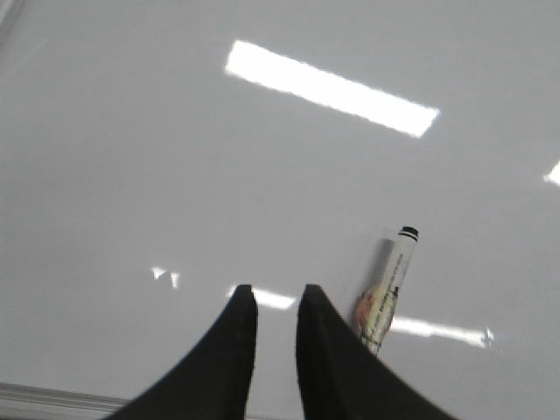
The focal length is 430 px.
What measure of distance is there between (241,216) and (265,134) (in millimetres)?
67

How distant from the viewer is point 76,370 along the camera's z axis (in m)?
0.272

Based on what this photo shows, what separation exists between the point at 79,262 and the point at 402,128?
0.276 meters

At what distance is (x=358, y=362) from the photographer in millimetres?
77

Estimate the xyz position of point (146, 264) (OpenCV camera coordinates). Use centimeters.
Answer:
(-9.1, 4.9, 29.4)

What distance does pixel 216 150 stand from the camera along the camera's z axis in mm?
321

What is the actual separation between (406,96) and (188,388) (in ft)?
1.181

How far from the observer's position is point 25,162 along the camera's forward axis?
10.97 inches

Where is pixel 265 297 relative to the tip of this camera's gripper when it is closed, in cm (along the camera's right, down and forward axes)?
(-1.1, 4.5, 20.2)

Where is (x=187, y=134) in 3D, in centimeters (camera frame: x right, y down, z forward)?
(-6.8, -4.3, 31.5)

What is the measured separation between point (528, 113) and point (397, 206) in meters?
0.182

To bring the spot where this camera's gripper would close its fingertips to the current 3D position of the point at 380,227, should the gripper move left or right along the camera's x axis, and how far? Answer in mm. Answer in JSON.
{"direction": "right", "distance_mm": 83}

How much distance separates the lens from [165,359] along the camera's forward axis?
0.951ft

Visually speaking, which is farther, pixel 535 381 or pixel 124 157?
pixel 535 381

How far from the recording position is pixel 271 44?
347 millimetres

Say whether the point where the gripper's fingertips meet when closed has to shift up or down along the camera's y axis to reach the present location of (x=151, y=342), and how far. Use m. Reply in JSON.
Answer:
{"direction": "down", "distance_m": 0.066}

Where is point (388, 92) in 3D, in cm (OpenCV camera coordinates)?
(9.4, -8.8, 37.9)

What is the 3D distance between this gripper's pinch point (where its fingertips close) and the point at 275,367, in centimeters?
21.8

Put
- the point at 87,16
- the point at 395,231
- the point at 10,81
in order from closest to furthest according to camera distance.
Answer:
the point at 10,81 → the point at 87,16 → the point at 395,231

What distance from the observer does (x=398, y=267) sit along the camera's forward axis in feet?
1.104

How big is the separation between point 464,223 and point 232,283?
216mm

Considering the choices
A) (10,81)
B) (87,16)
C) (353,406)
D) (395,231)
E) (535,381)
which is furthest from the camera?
(535,381)

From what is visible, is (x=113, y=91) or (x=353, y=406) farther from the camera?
(x=113, y=91)

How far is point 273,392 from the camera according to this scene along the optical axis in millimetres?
311

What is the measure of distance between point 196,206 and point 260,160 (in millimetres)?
61

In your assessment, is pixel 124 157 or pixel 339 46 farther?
pixel 339 46

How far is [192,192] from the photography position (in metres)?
0.311
